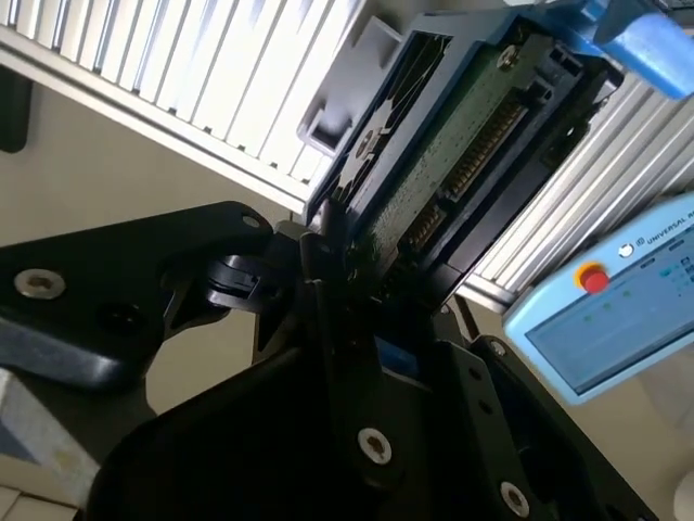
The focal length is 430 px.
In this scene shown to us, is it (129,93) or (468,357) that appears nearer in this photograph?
(468,357)

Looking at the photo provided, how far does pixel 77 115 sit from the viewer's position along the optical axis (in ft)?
4.12

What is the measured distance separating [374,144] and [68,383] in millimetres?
126

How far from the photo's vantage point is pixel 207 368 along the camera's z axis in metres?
1.58

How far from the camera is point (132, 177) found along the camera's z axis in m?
1.35

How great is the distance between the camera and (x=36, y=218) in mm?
1426

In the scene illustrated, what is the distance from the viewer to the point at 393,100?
16.3cm

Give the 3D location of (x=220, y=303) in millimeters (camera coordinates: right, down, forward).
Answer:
(-30, 11, 105)

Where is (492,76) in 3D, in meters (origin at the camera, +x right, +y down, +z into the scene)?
(0.037, -0.045, 0.107)

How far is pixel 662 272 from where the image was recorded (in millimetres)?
520

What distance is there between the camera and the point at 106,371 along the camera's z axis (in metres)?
0.06

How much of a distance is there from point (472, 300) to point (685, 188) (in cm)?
28.1

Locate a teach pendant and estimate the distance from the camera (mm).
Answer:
[607,315], 549 mm

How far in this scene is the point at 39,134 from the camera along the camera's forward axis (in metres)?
1.28

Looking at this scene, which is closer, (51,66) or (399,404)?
(399,404)

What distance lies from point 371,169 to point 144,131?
40.7 cm

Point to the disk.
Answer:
[455, 152]

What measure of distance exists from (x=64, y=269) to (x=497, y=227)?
93mm

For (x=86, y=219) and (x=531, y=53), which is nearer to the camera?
(x=531, y=53)
